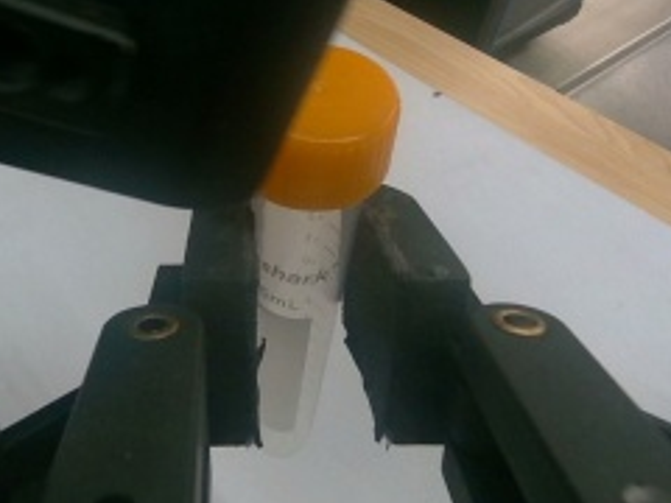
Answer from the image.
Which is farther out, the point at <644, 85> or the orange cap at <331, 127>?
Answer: the point at <644, 85>
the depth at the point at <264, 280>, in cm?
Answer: 9.2 cm
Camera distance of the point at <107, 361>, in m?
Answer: 0.063 m
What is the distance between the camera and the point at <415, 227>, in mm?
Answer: 89 mm
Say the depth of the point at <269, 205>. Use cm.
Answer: 8.0 cm
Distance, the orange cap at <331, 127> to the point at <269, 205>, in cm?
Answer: 1.5 cm
